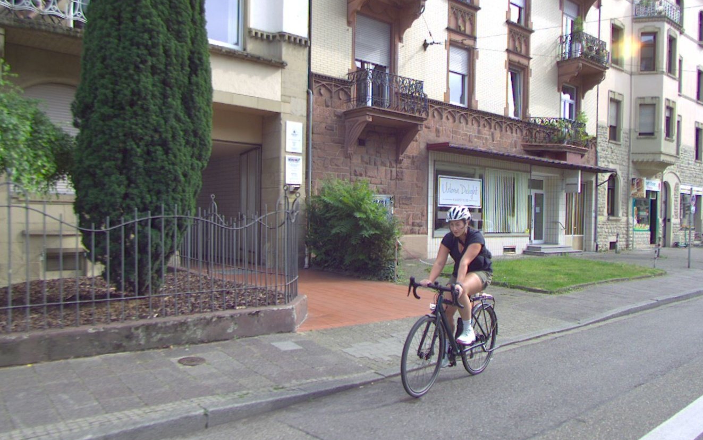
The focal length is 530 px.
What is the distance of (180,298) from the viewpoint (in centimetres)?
666

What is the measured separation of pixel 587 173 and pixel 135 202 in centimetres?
2229

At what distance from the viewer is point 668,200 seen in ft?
99.9

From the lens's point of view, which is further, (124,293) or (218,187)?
(218,187)

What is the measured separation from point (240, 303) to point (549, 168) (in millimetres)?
18357

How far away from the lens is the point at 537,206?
2341 cm

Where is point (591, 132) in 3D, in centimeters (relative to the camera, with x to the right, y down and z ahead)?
(1057, -372, 2397)

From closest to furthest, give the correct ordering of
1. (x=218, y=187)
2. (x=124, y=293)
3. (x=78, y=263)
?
(x=78, y=263) < (x=124, y=293) < (x=218, y=187)

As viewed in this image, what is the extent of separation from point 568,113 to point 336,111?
13.1 m

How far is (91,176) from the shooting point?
584cm

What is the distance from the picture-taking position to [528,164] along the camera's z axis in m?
21.0

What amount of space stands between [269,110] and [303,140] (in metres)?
1.13

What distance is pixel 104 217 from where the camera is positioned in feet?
17.7

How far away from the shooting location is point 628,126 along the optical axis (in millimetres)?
26508

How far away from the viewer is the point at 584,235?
2454cm

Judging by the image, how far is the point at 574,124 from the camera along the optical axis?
21.6 metres

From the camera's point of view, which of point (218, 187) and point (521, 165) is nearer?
point (218, 187)

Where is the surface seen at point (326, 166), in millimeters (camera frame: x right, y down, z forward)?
(-710, -1411, 14576)

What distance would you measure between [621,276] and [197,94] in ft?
37.6

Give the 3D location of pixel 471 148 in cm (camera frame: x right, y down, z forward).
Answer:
(386, -223, 1740)

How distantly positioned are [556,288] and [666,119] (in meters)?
20.2

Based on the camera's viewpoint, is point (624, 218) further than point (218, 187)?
Yes

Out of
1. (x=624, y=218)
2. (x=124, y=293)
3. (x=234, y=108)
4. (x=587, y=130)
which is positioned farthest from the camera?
(x=624, y=218)
